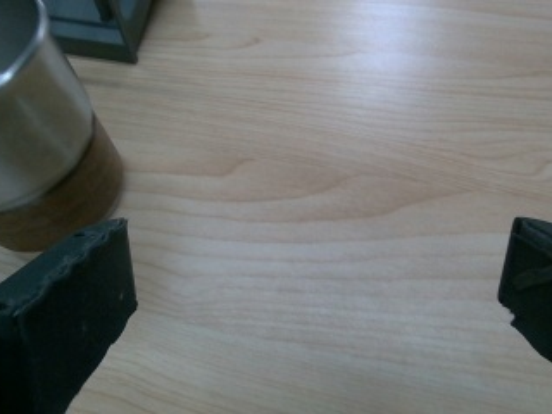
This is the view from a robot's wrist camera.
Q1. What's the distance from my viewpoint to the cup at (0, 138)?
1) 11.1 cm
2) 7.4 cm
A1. 1)

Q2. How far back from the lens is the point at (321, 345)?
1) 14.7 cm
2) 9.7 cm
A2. 1)

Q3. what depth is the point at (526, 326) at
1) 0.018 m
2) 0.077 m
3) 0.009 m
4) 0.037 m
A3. 2)

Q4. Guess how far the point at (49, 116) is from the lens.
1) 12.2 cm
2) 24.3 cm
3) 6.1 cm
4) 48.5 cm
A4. 1)

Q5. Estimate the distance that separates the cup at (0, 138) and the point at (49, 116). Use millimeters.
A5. 16 mm

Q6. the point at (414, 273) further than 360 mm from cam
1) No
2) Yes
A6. 1)

